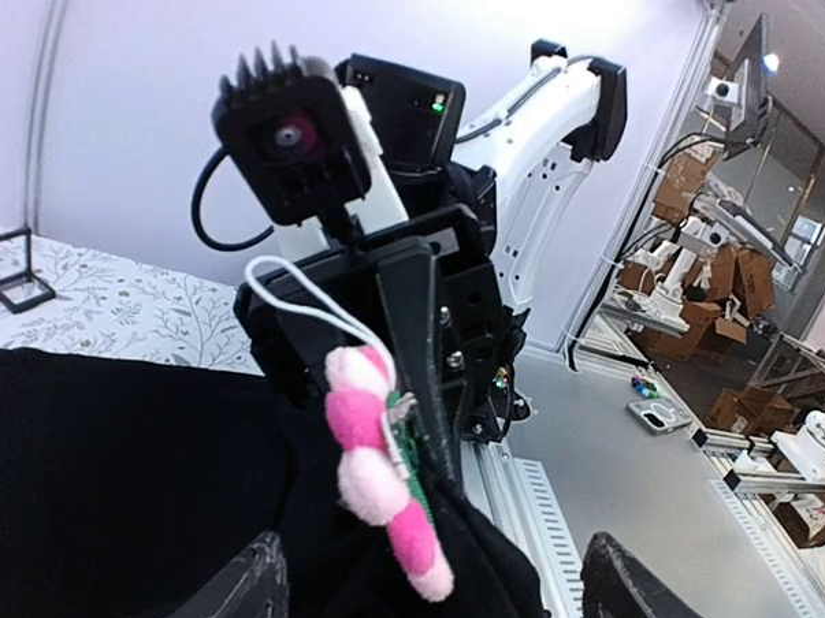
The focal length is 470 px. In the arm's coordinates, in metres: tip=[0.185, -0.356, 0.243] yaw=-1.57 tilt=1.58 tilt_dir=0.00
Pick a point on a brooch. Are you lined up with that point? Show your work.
Brooch: at (381, 472)
Spot straight below the gripper: (434, 560)
Gap right in the image: about -0.016 m
Gap up in the image: about 0.009 m
Image right, in the arm's axes = (cos(yaw), sin(yaw)) = (cos(-1.57), sin(-1.57)) = (0.001, -1.000)
Image up, in the arm's axes = (-sin(yaw), cos(yaw)) = (1.000, 0.001)
Move = gap right * image right + gap up * image up = -0.016 * (0.001, -1.000) + 0.009 * (1.000, 0.001) = (0.009, 0.016) m
Target = tip + move = (0.185, -0.356) + (0.009, 0.016) = (0.194, -0.340) m
Length of the move = sqrt(0.009^2 + 0.016^2) = 0.018 m
Lined up (within 0.02 m)? 0.018 < 0.02, so yes
